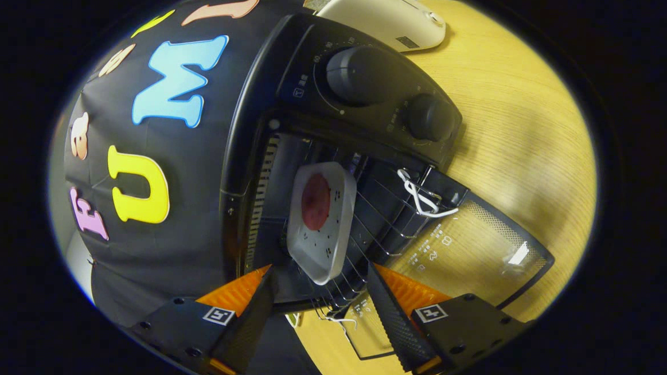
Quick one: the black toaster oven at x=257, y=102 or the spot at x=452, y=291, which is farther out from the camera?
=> the spot at x=452, y=291
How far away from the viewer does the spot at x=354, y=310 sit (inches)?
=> 9.0in
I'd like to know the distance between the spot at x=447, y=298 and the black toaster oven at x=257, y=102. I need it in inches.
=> 6.3in
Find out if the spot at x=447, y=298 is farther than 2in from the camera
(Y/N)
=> Y
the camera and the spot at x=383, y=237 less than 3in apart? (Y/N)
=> N
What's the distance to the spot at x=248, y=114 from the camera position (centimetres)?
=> 7.4cm
